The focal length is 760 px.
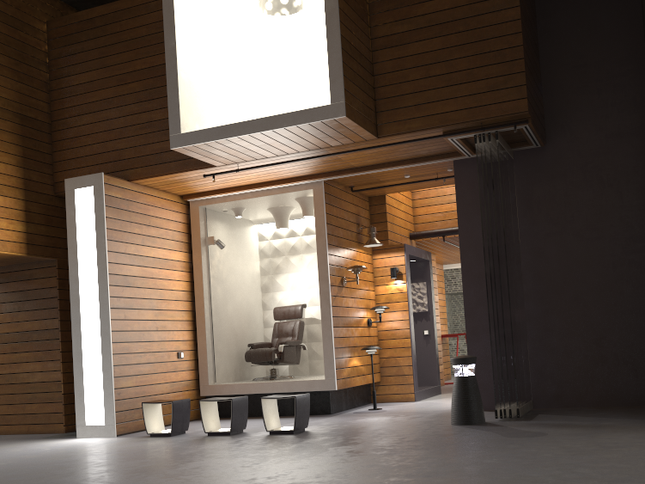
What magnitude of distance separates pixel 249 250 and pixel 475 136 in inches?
187

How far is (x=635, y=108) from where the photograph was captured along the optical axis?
28.1 feet

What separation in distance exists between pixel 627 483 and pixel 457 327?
15.6 m

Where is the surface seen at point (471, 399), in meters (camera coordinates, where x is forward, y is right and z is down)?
(7.51, 1.49, 1.58)

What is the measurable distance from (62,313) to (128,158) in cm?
217

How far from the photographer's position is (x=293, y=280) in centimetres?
1174

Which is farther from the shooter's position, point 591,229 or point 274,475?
point 591,229

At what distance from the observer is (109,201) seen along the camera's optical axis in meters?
9.14

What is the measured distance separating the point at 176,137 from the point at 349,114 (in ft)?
6.28

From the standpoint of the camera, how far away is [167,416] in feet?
31.5

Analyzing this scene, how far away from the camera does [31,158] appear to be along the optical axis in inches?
383

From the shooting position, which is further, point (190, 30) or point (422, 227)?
point (422, 227)

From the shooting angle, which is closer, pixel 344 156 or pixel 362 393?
pixel 344 156

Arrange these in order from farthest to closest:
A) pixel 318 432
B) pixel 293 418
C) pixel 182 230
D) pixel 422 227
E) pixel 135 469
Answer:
pixel 422 227 > pixel 182 230 > pixel 293 418 > pixel 318 432 > pixel 135 469

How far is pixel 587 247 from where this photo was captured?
8.61 meters

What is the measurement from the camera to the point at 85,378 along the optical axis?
8915 mm

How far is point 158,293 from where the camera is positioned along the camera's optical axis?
979 centimetres

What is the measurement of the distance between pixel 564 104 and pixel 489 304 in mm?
2692

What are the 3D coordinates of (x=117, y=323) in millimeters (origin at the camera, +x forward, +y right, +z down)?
(8967, -2412, 962)

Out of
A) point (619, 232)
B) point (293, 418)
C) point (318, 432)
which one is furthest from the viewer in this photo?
point (293, 418)

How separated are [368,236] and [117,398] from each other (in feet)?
14.3

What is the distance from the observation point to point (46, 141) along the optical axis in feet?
32.9

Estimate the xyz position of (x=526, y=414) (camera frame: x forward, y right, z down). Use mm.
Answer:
(8060, 2205, 1866)
